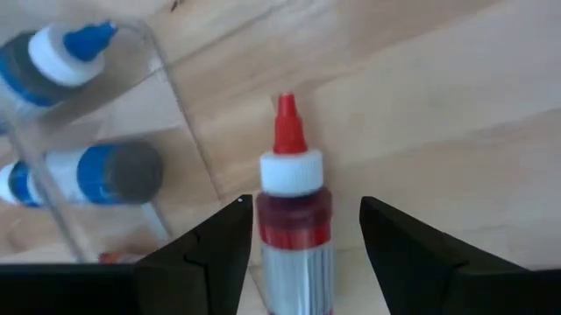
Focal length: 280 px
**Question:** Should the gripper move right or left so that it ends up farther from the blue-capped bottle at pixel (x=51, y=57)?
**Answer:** right

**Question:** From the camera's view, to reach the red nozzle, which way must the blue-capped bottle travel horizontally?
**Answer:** right

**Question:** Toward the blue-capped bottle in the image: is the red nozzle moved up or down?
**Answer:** up

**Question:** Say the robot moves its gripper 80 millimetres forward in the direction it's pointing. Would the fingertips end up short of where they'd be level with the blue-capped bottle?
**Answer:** no

